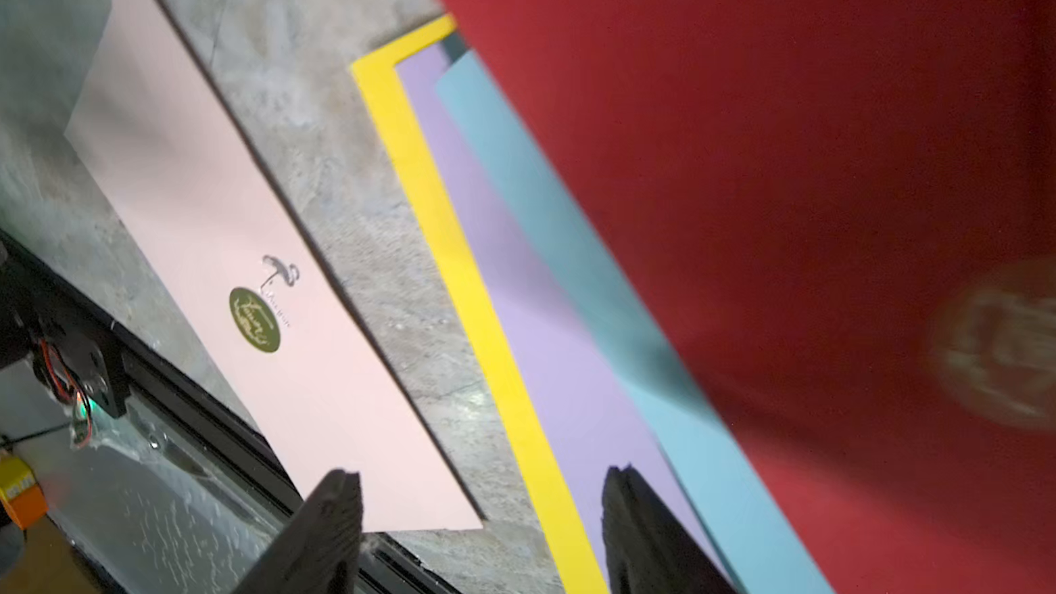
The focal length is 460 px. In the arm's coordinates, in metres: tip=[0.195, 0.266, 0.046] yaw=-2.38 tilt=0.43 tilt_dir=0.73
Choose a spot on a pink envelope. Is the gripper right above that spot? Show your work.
Pink envelope: pixel (152, 131)
Where the gripper would land: (542, 354)
Offset right in the image ≈ -0.155 m
Offset up in the image ≈ 0.045 m
Image right, in the arm's axes = (cos(yaw), sin(yaw)) = (cos(-2.38), sin(-2.38)) = (-0.724, -0.690)
Image up, in the arm's axes = (-sin(yaw), cos(yaw)) = (0.690, -0.724)
Move = offset right × image right + offset up × image up = -0.155 × (-0.724, -0.690) + 0.045 × (0.690, -0.724) = (0.143, 0.074) m
New position = tip + move = (0.195, 0.266) + (0.143, 0.074) = (0.338, 0.340) m
Distance to move = √(0.143² + 0.074²) = 0.161 m
Lined up (within 0.02 m)? 0.161 ≥ 0.02, so no
